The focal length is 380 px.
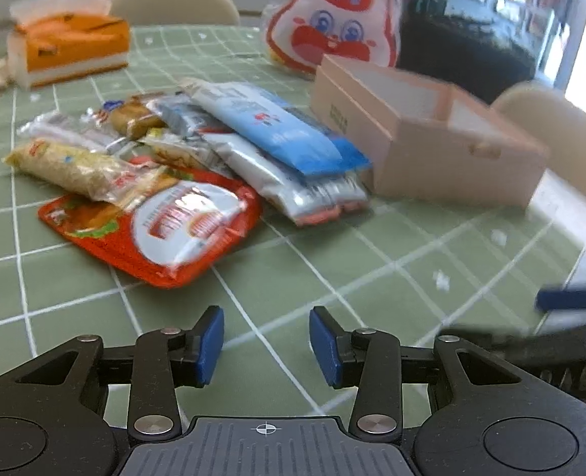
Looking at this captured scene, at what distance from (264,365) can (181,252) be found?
6.6 centimetres

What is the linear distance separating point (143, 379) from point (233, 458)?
0.101 feet

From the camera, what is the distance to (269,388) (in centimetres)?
15.0

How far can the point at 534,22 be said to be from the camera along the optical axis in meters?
1.56

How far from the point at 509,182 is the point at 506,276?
0.395ft

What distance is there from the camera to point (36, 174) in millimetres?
216

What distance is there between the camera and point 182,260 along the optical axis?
173 mm

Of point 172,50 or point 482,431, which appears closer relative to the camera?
point 482,431

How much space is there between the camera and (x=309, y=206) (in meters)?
0.22

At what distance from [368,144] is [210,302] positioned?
0.19 metres

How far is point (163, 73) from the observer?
445 millimetres

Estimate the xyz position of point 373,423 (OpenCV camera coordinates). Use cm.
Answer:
(1.5, 3.4, 6.4)

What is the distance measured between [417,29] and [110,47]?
2193 mm

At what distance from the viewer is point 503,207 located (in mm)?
336

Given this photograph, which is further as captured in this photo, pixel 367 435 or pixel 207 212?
pixel 207 212

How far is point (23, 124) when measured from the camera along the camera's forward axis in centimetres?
27.8

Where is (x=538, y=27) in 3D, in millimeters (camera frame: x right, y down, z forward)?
(1413, -1150, 1554)

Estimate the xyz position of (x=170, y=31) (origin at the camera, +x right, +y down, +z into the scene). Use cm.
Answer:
(-20.7, -35.5, 55.8)

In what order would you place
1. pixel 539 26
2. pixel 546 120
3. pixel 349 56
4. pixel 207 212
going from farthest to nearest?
pixel 539 26, pixel 546 120, pixel 349 56, pixel 207 212

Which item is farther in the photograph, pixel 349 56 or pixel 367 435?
pixel 349 56

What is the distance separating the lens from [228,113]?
0.836 ft

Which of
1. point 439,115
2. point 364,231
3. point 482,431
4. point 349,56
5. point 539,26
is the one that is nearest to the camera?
point 482,431

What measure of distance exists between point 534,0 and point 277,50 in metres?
2.46
